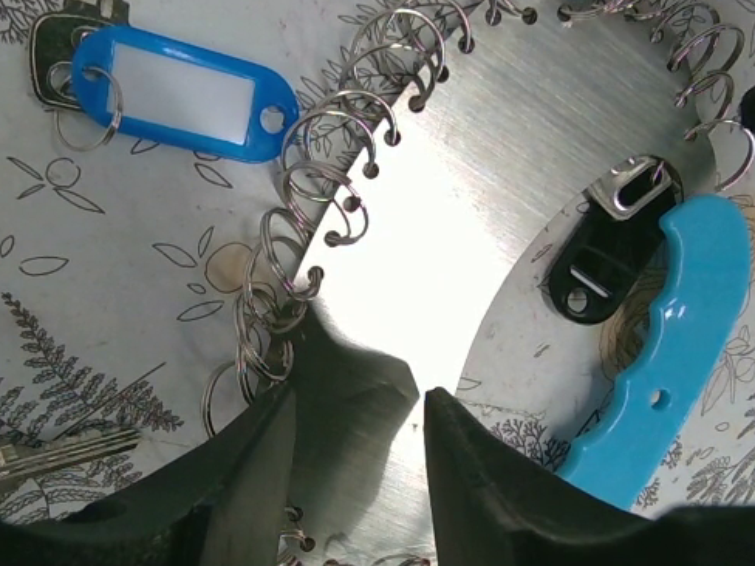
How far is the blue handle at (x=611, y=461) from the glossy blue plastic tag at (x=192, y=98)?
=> They're about 14.9 cm apart.
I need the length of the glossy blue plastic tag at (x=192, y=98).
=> I'd guess 4.7 cm.
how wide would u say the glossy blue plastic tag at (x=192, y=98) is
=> Maybe 2.2 cm.
